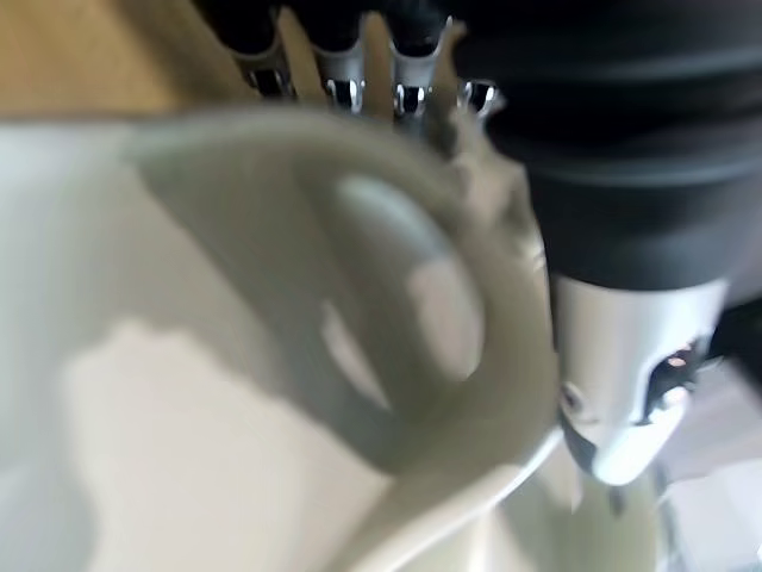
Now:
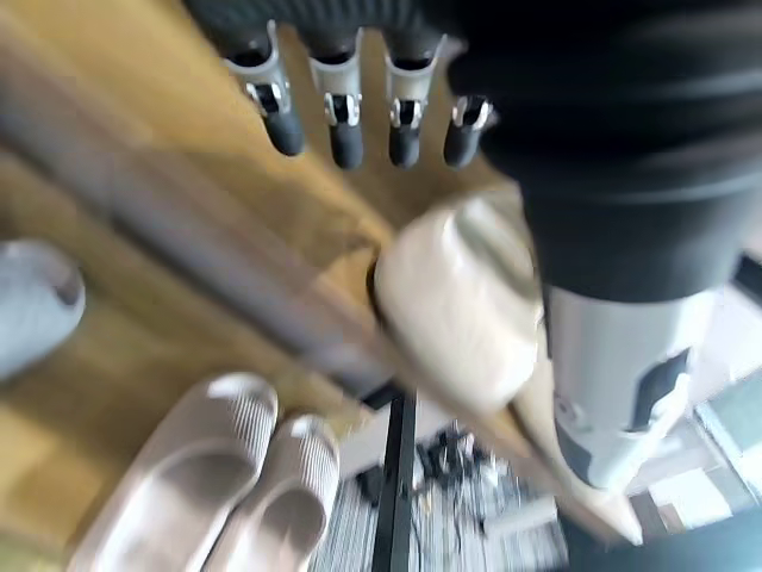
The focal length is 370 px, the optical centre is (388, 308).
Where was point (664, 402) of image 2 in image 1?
on the gripper
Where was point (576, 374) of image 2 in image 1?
on the gripper
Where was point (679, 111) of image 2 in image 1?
on the gripper
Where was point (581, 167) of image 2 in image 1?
on the gripper
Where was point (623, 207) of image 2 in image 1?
on the gripper
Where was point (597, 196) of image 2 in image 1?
on the gripper
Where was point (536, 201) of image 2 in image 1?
on the gripper
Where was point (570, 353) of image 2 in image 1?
on the gripper
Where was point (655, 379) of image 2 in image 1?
on the gripper
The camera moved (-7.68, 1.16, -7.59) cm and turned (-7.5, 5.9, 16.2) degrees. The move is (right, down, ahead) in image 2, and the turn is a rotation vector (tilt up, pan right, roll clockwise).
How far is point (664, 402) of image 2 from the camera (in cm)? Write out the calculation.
In image 1: it moves with the camera, so can't triangulate
Estimated depth: about 10.2 cm
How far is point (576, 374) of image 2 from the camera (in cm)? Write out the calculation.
In image 1: it moves with the camera, so can't triangulate
Estimated depth: about 10.5 cm
